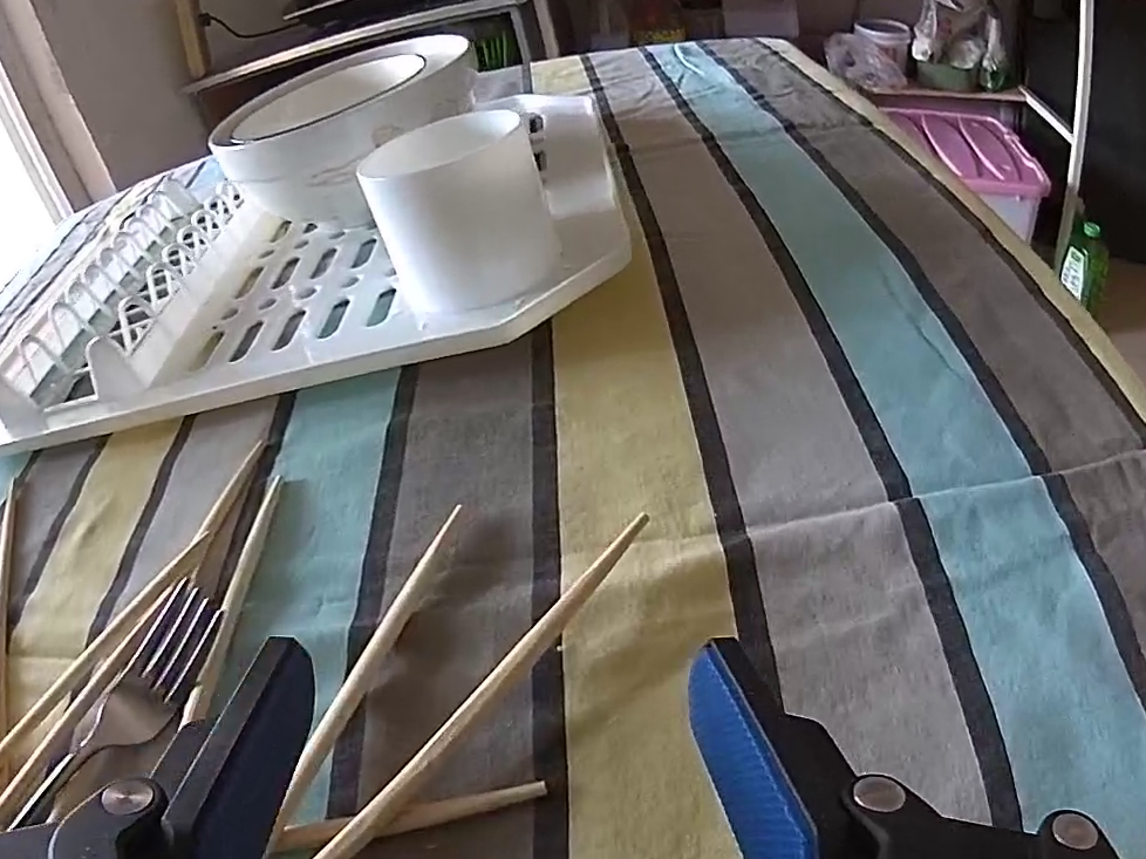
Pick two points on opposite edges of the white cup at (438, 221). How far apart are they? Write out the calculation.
Real size ≈ 6.3 cm
Endpoints: (382, 240), (541, 187)
Apparent size = sqrt((541 - 382)^2 + (240 - 187)^2) = 168 px
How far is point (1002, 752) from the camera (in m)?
0.13
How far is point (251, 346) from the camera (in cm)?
31.3
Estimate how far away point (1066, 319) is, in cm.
21.0
